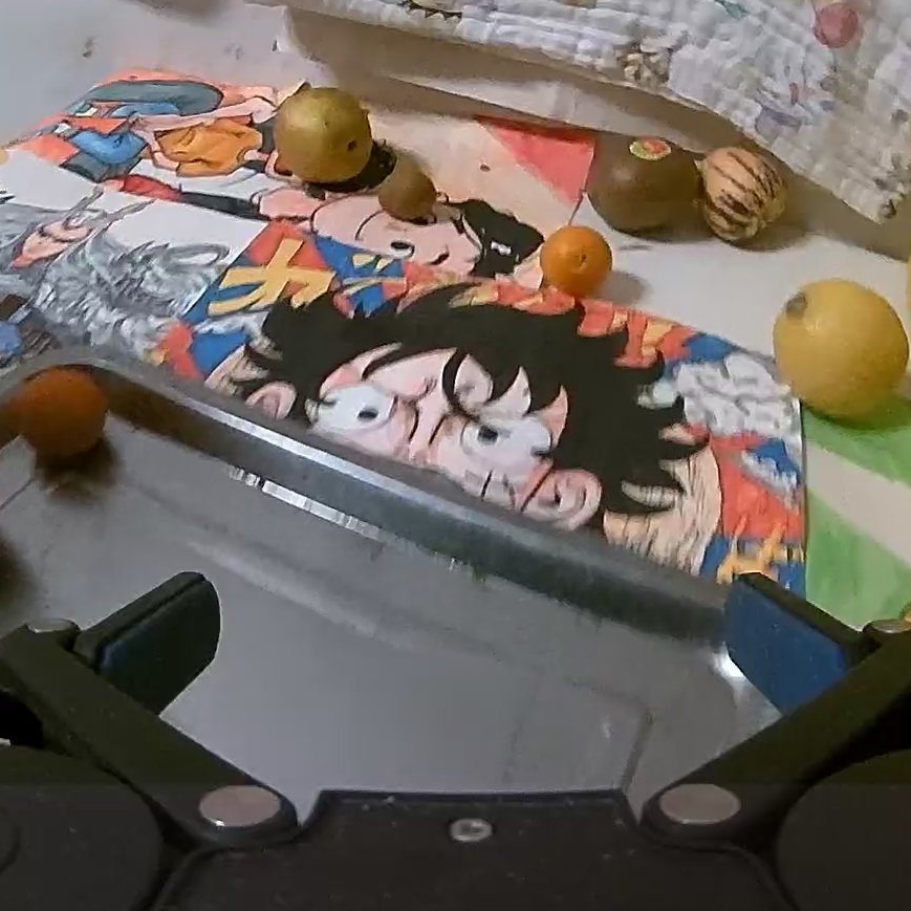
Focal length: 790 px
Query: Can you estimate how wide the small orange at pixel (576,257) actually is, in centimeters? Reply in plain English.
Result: For the small orange at pixel (576,257), the width is 3.3 cm.
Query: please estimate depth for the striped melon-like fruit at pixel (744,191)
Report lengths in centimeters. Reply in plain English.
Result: The striped melon-like fruit at pixel (744,191) sits 39.6 cm from the camera.
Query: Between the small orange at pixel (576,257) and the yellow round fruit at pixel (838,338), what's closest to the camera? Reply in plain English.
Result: Comparing the small orange at pixel (576,257) and the yellow round fruit at pixel (838,338), the smaller distance from the camera belongs to the yellow round fruit.
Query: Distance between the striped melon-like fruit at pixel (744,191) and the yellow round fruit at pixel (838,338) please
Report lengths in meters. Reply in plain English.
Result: The yellow round fruit at pixel (838,338) lies at a distance from the striped melon-like fruit at pixel (744,191) of about 0.144 m.
